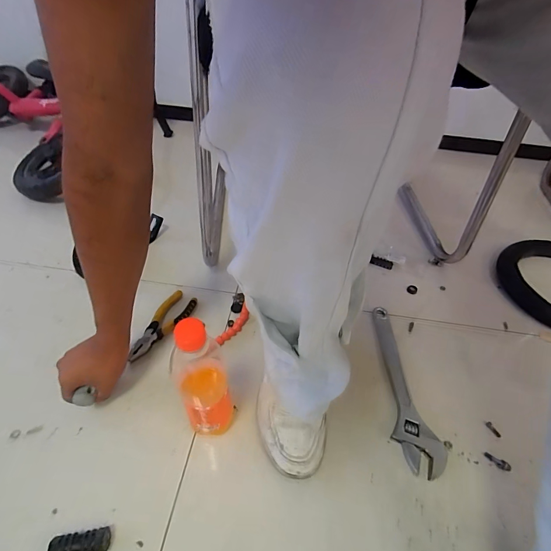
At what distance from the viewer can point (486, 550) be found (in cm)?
41.5

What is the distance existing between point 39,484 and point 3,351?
253mm

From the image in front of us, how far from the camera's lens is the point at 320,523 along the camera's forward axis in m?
0.42

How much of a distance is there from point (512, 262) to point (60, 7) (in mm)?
861

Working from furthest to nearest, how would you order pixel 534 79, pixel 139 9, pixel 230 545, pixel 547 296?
1. pixel 547 296
2. pixel 230 545
3. pixel 534 79
4. pixel 139 9

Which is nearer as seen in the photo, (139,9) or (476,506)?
(139,9)

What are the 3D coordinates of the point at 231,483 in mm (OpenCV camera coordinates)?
(-60, 283, 455)

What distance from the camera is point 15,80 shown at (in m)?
1.14

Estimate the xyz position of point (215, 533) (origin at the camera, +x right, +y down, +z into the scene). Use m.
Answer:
(-0.076, 0.323, 0.417)

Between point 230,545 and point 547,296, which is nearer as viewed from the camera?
point 230,545

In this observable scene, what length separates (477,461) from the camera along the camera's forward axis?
0.48 m

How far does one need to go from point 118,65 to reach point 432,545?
0.60 m

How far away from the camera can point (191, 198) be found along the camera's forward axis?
84.3 cm

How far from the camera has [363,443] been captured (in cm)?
49.1

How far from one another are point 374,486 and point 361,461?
3.3 centimetres

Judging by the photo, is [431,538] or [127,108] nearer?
[127,108]

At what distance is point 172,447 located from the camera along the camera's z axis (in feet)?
1.56

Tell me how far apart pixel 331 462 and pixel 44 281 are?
2.099 ft

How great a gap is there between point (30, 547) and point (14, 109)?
118.3cm

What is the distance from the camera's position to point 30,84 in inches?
47.28

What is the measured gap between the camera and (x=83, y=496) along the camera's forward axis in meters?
0.43

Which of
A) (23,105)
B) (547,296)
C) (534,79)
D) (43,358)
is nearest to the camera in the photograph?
(534,79)

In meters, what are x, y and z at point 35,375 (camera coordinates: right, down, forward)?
(-0.391, 0.163, 0.542)
